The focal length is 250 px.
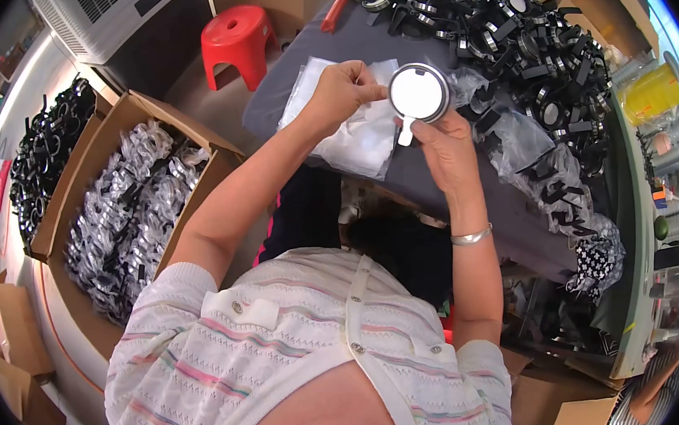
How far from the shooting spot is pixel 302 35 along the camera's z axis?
1.435ft

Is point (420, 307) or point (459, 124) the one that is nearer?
point (459, 124)

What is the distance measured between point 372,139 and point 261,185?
0.187 m

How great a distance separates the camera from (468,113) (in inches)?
15.98

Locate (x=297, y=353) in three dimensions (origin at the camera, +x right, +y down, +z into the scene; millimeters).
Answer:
(-32, 108, 169)

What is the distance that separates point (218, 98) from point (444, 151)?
99.7 cm

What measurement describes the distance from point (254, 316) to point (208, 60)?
99.9 cm

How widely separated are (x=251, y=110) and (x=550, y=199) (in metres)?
0.587

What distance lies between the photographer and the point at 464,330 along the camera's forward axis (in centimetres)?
29.8

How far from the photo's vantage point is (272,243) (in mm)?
480

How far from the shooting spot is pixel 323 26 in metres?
0.430

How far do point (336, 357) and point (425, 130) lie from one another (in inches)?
9.41

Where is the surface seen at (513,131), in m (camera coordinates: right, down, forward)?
(0.286, -0.133, 0.325)

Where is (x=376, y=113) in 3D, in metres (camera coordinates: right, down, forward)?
(0.059, -0.156, 0.373)

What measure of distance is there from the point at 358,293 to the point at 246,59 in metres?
0.893

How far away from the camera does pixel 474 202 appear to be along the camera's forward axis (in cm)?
27.1

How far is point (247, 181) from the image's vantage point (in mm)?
285

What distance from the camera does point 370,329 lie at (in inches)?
8.71

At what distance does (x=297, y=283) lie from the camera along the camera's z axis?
0.863 ft
